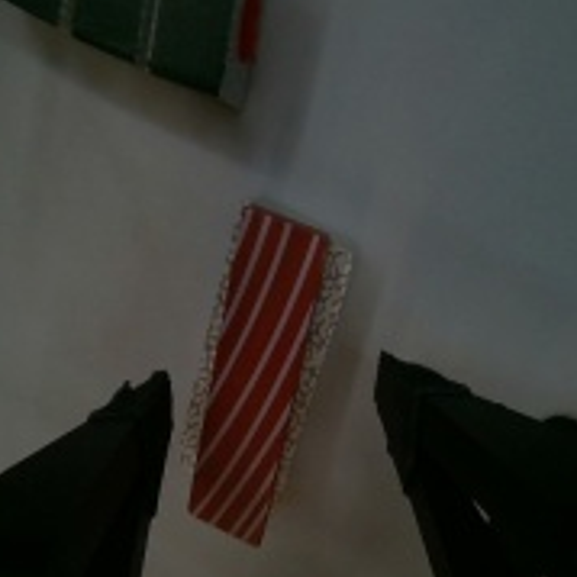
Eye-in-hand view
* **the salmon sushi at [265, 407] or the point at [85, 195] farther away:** The point at [85, 195].
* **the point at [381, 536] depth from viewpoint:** 7.3 inches.
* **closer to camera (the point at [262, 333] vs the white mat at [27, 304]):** The point at [262, 333].
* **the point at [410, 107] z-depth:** 6.6 inches.
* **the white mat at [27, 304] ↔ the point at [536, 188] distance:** 7.5 inches.
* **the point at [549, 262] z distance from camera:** 6.5 inches.
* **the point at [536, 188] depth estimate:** 6.4 inches.
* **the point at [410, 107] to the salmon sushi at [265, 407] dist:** 3.4 inches.
